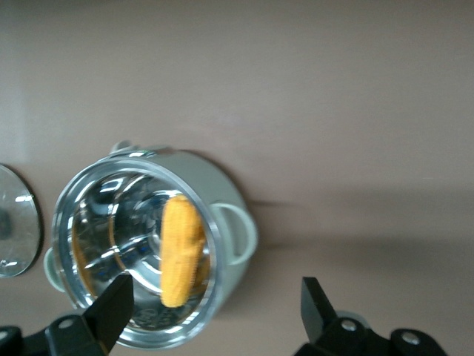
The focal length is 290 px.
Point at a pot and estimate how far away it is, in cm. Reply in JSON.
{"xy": [107, 211], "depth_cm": 39.1}
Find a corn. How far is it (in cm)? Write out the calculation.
Position in the image: (183, 237)
Endpoints: (160, 250), (201, 252)
Size in the image = √((201 - 160)² + (252 - 250)²) = 41 px
True size ≈ 5.1 cm
Distance from the camera = focal length × true size / size in the image = 290 × 5.1 / 41 = 36.1 cm
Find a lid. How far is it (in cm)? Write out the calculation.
Position in the image: (20, 216)
Endpoints: (21, 179), (21, 272)
Size in the image = 272 - 179 = 93 px
True size ≈ 18.7 cm
Distance from the camera = focal length × true size / size in the image = 290 × 18.7 / 93 = 58.3 cm
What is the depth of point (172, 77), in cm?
43.9
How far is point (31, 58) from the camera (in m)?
0.510
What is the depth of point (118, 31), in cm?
45.7
